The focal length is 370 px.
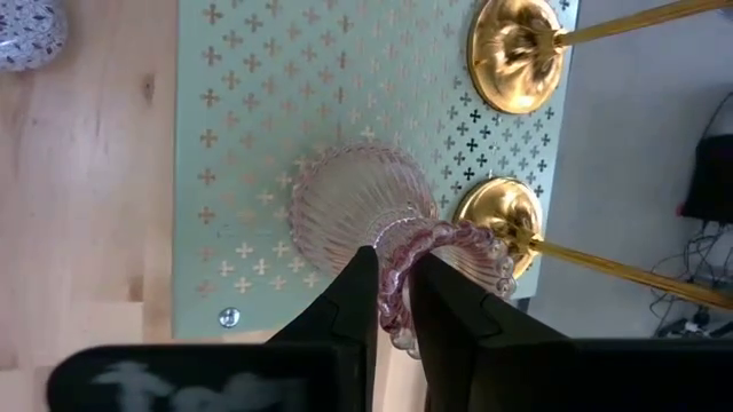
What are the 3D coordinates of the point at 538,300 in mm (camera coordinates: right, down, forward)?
(805, 447, 1725)

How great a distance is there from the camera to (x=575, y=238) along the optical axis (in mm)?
1760

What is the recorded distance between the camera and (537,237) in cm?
20.1

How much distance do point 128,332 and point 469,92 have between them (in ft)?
0.951

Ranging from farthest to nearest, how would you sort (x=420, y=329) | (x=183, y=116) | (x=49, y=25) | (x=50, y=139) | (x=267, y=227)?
(x=50, y=139) > (x=49, y=25) > (x=267, y=227) > (x=183, y=116) > (x=420, y=329)

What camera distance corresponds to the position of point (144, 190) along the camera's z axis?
0.872ft

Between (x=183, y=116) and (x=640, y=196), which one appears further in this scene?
(x=640, y=196)

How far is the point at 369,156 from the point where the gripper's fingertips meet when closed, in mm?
81

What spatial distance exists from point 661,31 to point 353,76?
7.419 ft

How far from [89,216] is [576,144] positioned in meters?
1.826

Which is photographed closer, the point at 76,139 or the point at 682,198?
the point at 76,139

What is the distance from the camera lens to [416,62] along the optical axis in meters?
0.188

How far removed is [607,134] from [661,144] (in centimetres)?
43.9

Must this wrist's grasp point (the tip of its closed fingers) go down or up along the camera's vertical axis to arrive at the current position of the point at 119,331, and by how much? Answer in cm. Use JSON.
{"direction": "down", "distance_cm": 7.5}

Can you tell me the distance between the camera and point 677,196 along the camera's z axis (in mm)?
2045

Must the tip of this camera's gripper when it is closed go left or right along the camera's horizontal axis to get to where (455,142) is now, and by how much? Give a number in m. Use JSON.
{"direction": "right", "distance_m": 0.039}

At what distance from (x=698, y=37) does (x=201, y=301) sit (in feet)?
8.579

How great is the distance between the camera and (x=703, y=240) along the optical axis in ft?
7.156

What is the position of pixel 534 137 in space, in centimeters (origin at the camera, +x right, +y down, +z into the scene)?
(10.3, -4.1, 22.8)

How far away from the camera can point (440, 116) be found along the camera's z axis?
0.651ft

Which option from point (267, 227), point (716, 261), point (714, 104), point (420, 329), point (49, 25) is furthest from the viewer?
point (716, 261)

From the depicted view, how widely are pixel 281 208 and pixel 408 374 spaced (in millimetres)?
298

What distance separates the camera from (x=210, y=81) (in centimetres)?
15.1

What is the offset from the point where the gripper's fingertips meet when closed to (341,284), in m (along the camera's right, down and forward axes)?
(-0.016, -0.001, -0.029)

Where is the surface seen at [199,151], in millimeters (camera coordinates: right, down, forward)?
(-68, -22, 153)

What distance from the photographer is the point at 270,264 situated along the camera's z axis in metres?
0.172

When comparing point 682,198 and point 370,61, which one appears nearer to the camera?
point 370,61
